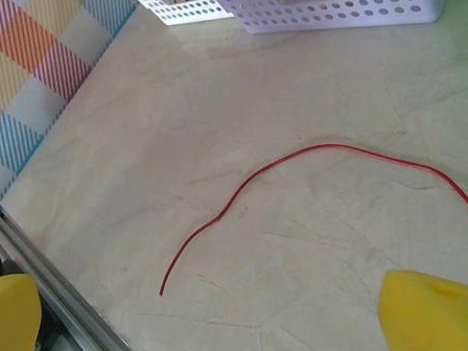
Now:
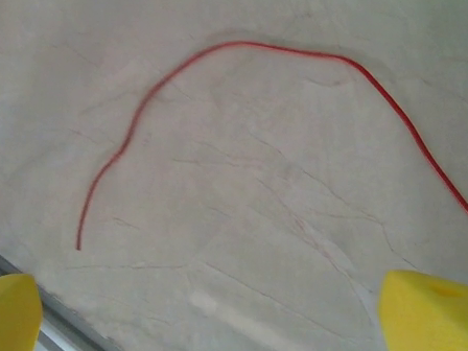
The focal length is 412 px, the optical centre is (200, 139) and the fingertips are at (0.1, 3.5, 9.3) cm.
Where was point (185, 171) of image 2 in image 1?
[274, 243]
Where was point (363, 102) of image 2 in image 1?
[447, 206]
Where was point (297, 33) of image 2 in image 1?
[392, 145]
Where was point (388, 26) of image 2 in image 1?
out of view
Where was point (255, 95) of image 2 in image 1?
[348, 188]
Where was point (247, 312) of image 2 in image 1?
out of view
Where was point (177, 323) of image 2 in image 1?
out of view
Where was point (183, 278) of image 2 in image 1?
[255, 338]
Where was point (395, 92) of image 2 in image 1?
out of view
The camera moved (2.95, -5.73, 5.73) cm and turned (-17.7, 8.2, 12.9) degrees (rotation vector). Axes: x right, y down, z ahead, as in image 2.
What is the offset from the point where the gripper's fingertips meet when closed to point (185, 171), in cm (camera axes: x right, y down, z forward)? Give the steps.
In image 1: (274, 243)
Lens distortion: small
With the camera's turn undone = (274, 243) rotated by (17.7, -8.2, -12.9) degrees = (220, 102)
Parallax in y = 102 - 171 = -69 px
Pixels from centre = 102 - 139 = -37 px
Depth = (focal length * move down - pixels from centre * move ahead) / parallax = (412 * (-5.73) - (-37) * 5.73) / (-69) = (-2360.76 - (-212.01)) / (-69) = -2148.75 / (-69) = 31.1 cm
Right of the camera = (x - centre x) * depth / focal length = (185 - 200) * 31.1 / 412 = -1.1 cm
Down from the camera = (y - centre y) * depth / focal length = (171 - 139) * 31.1 / 412 = 2.4 cm
Offset = (right, down, depth) - fingertips = (-1.1, 2.4, 31.1) - (0.1, 3.5, 9.3) = (-1.2, -1.1, 21.8) cm
Between the fingers? no
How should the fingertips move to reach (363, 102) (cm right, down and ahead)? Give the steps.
In image 1: (447, 206)
Lens distortion: small
With the camera's turn undone = (447, 206) rotated by (17.7, -8.2, -12.9) degrees = (370, 31)
Parallax in y = 31 - 102 = -71 px
Pixels from centre = 31 - 139 = -108 px
Depth = (focal length * move down - pixels from centre * move ahead) / parallax = (412 * (-5.73) - (-108) * 5.73) / (-71) = (-2360.76 - (-618.84)) / (-71) = -1741.92 / (-71) = 24.5 cm
Right of the camera = (x - centre x) * depth / focal length = (363 - 200) * 24.5 / 412 = 9.7 cm
Down from the camera = (y - centre y) * depth / focal length = (102 - 139) * 24.5 / 412 = -2.2 cm
Offset = (right, down, depth) - fingertips = (9.7, -2.2, 24.5) - (0.1, 3.5, 9.3) = (9.6, -5.7, 15.2) cm
Between the fingers? no
